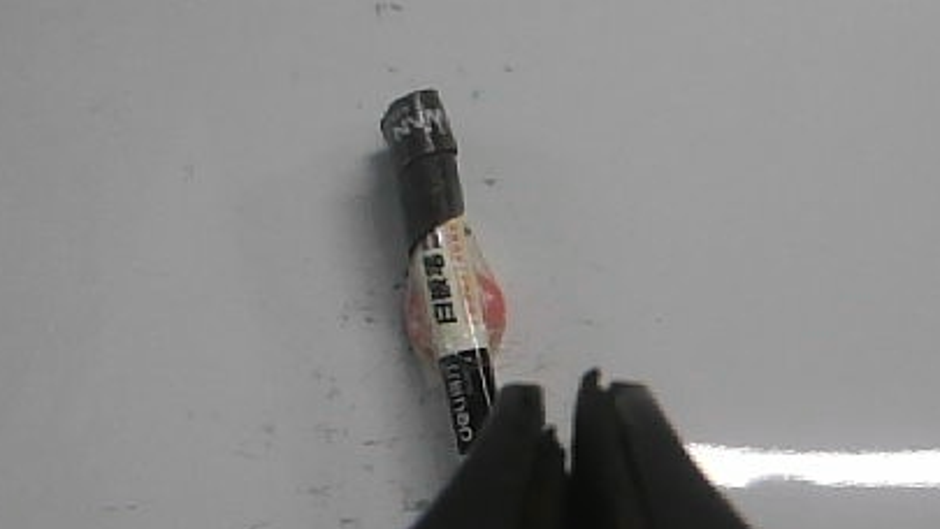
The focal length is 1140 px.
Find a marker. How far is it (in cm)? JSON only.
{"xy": [451, 305], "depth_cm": 32.4}
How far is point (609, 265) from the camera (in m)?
0.357
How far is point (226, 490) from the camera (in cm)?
33.2
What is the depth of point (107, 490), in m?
0.331
